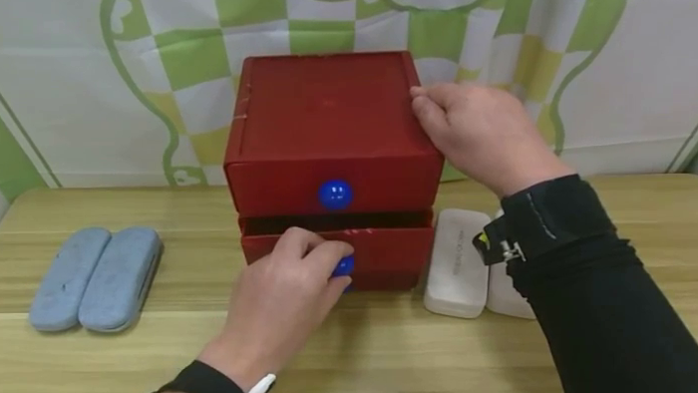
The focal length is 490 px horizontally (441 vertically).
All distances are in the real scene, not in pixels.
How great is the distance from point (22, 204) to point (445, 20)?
627 millimetres

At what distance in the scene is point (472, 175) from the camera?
1.270 feet

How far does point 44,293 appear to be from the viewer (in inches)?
20.73

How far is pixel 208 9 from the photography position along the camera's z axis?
52.4 centimetres

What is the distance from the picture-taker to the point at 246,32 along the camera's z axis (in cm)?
56.3

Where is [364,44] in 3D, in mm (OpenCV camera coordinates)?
(17, -192, 592)

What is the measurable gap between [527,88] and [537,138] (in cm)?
29.3

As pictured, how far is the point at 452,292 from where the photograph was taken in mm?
525

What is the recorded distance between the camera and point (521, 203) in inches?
13.81

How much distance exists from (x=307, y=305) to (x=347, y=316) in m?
0.176

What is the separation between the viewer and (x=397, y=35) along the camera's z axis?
606 mm

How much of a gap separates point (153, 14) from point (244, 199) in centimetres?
24.3

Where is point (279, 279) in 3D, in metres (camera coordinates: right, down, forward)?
(-0.055, 0.073, 0.378)

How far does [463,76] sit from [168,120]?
35.9cm

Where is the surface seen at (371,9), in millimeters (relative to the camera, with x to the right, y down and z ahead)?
(22, -217, 548)

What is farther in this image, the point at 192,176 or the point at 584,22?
the point at 192,176

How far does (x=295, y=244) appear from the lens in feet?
1.332

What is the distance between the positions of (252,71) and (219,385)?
354 mm

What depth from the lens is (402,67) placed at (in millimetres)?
536

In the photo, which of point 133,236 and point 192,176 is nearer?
point 133,236
